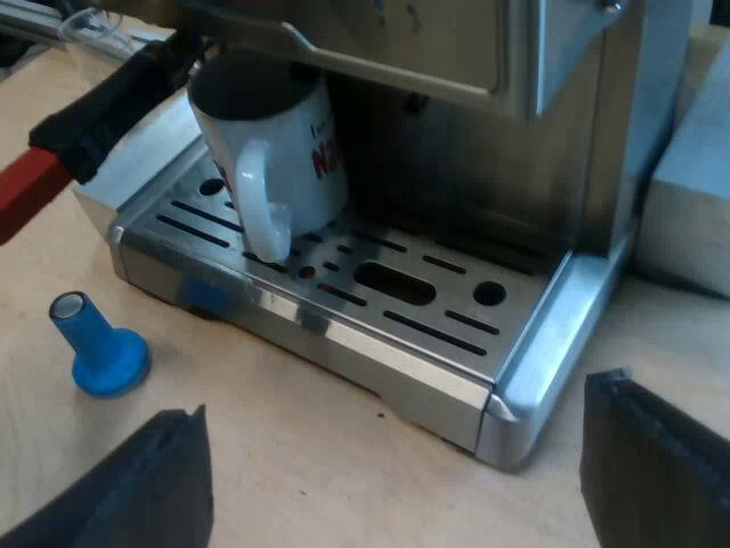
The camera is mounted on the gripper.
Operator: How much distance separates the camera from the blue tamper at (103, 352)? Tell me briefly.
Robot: The depth of the blue tamper at (103, 352) is 45.0 centimeters.
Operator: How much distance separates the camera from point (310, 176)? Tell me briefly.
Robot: The depth of point (310, 176) is 42.6 centimeters.
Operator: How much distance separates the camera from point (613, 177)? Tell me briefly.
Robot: The depth of point (613, 177) is 37.6 centimeters.
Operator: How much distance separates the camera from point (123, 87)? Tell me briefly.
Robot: The depth of point (123, 87) is 33.6 centimeters.
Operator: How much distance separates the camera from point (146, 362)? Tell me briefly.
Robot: The depth of point (146, 362) is 47.2 centimeters.
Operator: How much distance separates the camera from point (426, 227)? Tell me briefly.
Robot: The depth of point (426, 227) is 44.7 centimeters.
